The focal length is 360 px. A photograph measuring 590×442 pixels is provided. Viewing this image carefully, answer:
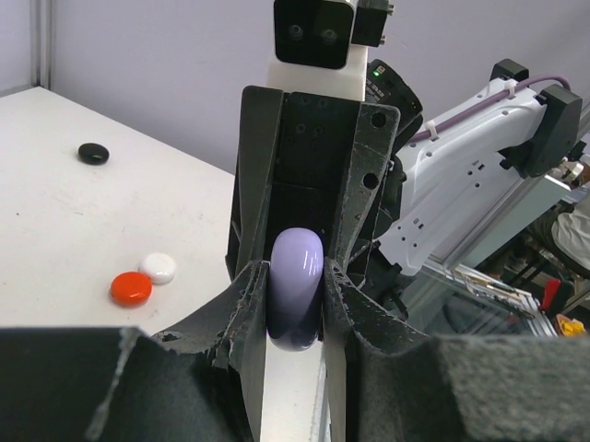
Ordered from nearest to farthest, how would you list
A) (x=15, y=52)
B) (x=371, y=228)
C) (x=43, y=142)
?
(x=371, y=228)
(x=43, y=142)
(x=15, y=52)

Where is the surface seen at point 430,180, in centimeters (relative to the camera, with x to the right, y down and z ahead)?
(13.5, -4.5, 36.3)

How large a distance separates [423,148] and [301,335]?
283 millimetres

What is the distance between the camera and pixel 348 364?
6.5 cm

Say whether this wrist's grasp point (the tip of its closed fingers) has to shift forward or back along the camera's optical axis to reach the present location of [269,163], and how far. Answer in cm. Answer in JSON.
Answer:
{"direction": "forward", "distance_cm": 3.1}

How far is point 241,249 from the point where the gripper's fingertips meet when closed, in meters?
0.028

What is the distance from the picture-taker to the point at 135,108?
31.03 inches

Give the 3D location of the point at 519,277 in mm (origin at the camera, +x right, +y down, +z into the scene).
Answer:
(1259, 298, 2012)

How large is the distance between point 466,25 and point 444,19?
0.039 meters

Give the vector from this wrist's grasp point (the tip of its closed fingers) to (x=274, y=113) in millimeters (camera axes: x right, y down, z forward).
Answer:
(-11, -75, 36)

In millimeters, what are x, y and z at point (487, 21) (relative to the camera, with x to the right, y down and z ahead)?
(328, -347, 610)

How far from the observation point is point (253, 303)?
0.321ft

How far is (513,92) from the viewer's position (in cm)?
37.0

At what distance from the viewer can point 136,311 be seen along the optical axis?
1.498ft

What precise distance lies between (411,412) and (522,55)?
30.50 inches

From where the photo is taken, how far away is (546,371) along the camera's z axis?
31 mm

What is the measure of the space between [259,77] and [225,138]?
0.506ft

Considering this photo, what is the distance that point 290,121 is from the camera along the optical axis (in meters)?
0.198

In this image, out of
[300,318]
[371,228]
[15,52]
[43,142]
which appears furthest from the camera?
[15,52]

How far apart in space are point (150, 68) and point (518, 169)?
0.694 metres

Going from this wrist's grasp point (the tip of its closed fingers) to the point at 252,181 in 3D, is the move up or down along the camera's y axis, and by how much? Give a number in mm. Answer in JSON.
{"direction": "up", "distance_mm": 39}

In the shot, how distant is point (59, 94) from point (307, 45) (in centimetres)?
82.4

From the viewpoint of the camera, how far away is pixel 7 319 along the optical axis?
38.8 centimetres

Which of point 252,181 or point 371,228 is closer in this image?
point 252,181

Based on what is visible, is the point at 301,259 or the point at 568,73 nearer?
the point at 301,259

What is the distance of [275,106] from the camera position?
0.186m

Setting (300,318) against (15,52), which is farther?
(15,52)
